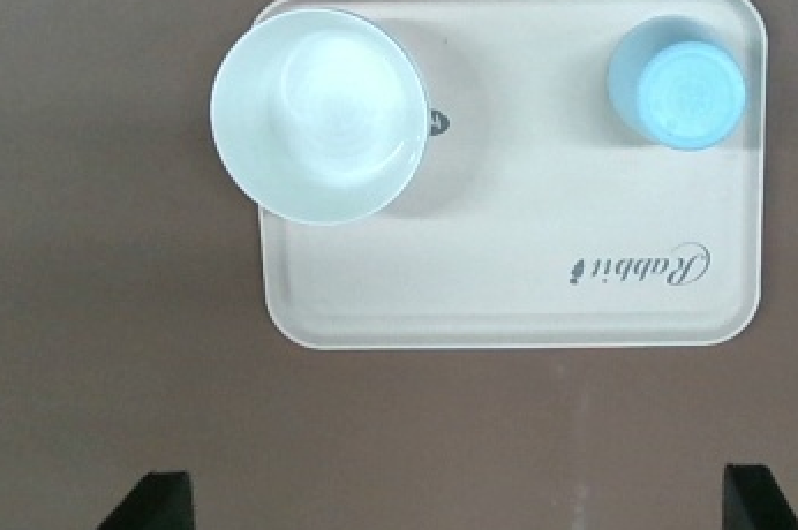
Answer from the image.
Getting the fingertips onto the light blue cup requires moving 9 cm to the right, 6 cm up and 29 cm forward.
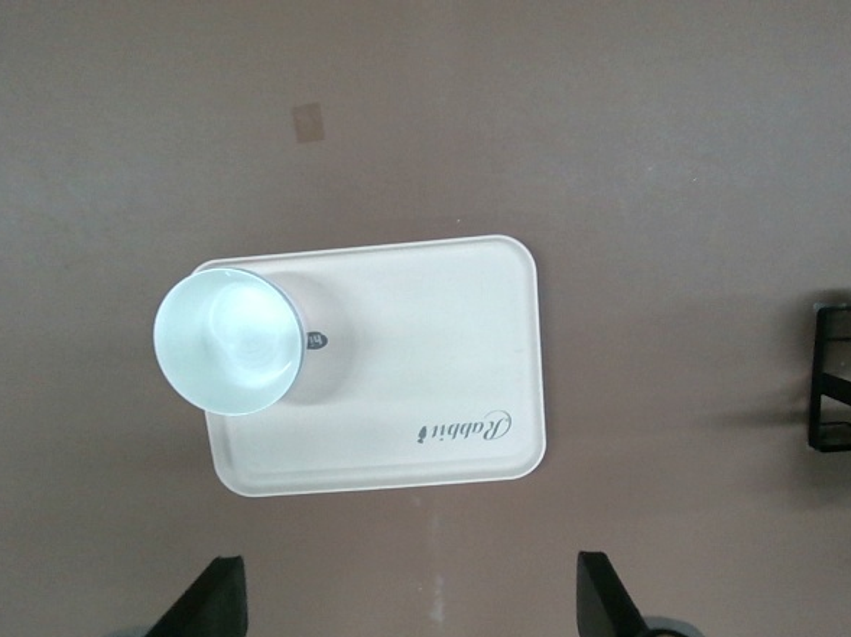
Getting the fingertips onto the cup @ (x=231, y=340) requires moving 18 cm to the left, 4 cm up and 33 cm forward.
